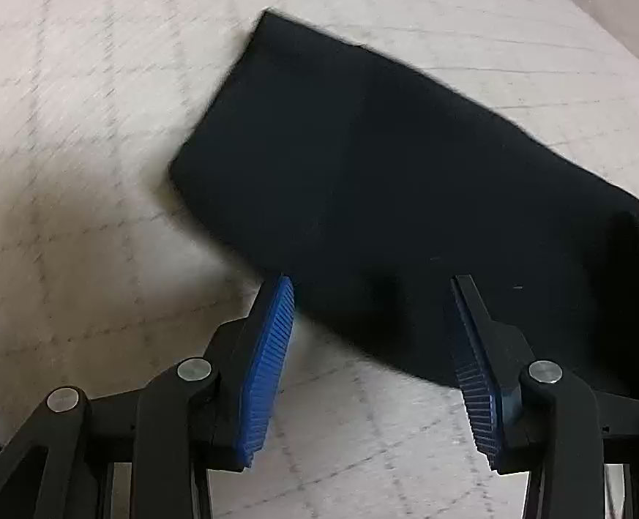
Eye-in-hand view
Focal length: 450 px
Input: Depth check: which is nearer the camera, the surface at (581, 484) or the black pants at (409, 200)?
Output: The surface at (581, 484).
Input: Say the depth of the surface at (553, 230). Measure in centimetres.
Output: About 20.9 centimetres.
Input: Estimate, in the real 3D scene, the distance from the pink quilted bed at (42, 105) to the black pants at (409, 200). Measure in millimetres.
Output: About 159 millimetres.
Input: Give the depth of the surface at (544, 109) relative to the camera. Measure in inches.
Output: About 11.7 inches.
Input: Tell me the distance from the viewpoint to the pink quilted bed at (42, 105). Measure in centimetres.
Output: About 15.0 centimetres.
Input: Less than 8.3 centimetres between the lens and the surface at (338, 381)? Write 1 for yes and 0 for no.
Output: 0
